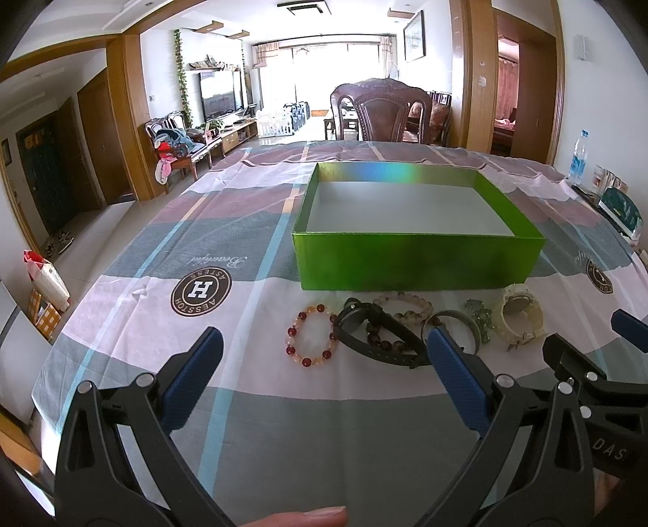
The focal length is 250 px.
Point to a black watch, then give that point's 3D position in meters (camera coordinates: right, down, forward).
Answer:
[377, 332], at (0.047, 0.068, 0.215)

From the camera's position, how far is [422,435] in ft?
0.458

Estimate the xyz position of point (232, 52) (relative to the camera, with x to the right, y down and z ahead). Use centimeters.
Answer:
(-191.0, -424.5, 359.5)

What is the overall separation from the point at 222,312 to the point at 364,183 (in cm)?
28.4

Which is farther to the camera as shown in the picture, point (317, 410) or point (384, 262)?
point (384, 262)

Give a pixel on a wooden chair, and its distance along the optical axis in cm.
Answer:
(381, 111), 93.1 cm

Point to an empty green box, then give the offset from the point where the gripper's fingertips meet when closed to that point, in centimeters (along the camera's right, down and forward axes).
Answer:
(417, 259), offset (8.8, -3.2, 9.3)

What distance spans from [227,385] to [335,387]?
92mm

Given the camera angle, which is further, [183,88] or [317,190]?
[183,88]

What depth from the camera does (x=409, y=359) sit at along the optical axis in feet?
0.606

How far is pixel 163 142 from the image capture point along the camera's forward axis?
2244 millimetres

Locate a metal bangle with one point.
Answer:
(452, 322)

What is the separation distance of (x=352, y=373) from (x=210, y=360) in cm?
13.2

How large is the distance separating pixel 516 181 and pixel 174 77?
13.635ft

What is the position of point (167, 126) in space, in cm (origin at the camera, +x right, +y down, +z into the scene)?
(-212.3, -175.5, 251.9)

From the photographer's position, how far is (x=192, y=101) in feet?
9.801

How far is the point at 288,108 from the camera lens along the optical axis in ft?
14.142

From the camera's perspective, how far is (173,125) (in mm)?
2654

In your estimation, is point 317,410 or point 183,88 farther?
point 183,88

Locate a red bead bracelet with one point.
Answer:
[312,340]

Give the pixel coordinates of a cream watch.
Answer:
(521, 314)

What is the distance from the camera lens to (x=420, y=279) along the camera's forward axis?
24.0 centimetres

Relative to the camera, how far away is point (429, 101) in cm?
86.5
